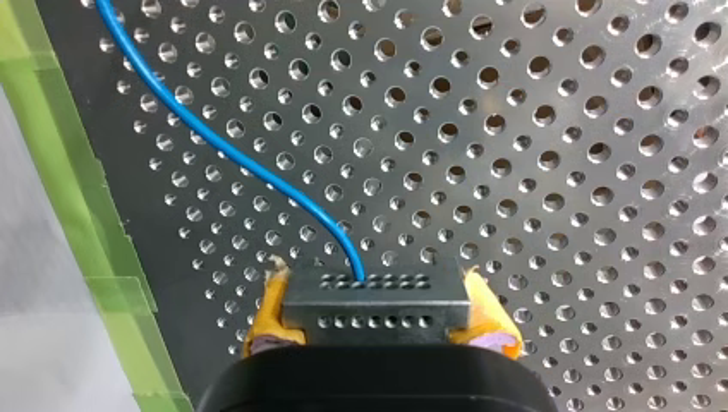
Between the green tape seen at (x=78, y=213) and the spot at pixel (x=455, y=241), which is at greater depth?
The green tape seen at (x=78, y=213).
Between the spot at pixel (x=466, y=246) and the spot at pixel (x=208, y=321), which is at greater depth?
The spot at pixel (x=208, y=321).
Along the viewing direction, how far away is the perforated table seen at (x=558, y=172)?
Approximately 9.0 inches.
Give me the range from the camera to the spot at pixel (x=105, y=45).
Approximately 9.7 inches.
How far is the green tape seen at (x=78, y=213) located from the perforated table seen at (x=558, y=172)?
Approximately 10.1 inches.
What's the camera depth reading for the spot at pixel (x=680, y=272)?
Approximately 9.3 inches.
